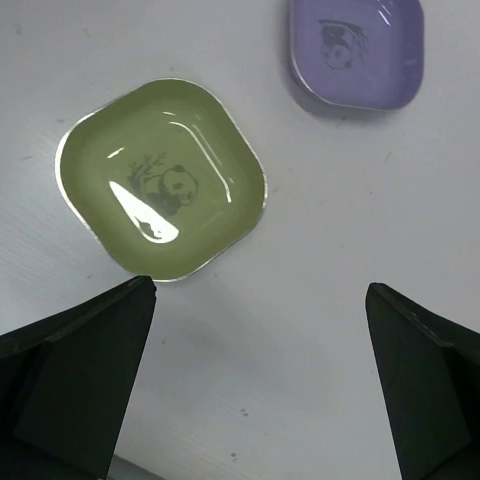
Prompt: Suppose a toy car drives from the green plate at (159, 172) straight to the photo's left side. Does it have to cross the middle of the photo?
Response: No.

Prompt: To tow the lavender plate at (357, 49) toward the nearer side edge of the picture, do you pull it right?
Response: Yes.

